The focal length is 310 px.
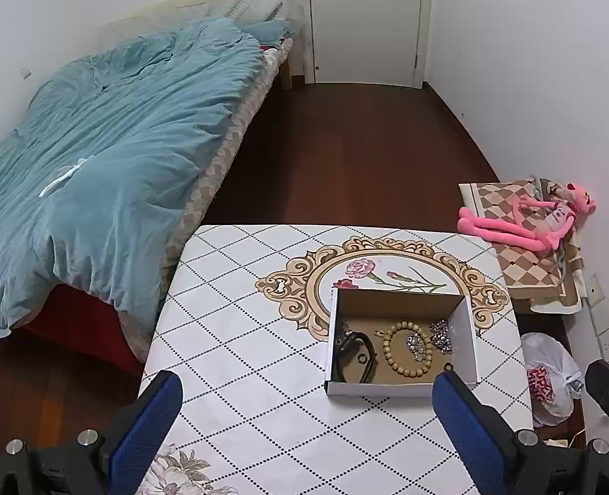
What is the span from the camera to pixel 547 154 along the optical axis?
823 millimetres

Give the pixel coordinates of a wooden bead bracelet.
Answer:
(405, 356)

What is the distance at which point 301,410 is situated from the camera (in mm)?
341

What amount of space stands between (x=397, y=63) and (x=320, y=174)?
143.8 centimetres

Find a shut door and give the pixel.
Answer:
(365, 12)

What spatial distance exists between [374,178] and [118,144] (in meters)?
1.095

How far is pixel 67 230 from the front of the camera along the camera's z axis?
0.362m

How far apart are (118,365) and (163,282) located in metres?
0.301

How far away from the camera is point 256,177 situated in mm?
1388

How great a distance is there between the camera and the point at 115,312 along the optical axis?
17.89 inches

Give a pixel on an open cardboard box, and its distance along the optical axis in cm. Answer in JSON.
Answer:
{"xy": [463, 344], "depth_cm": 33.7}

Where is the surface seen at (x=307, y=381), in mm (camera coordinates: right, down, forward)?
(4, 172, 367)

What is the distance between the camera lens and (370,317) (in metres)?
0.417

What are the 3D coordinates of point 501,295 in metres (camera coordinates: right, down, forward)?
(0.328, 0.070, 0.427)

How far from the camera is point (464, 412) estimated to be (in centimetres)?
7.8

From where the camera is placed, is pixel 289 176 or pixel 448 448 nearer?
pixel 448 448

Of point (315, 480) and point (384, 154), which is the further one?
point (384, 154)

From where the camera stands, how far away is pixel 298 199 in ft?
4.169

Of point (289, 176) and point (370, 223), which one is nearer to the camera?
point (370, 223)

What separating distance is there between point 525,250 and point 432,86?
1766mm

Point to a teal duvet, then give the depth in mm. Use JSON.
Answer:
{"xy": [95, 155], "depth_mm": 465}

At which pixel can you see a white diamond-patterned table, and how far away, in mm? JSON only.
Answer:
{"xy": [264, 394], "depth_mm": 357}
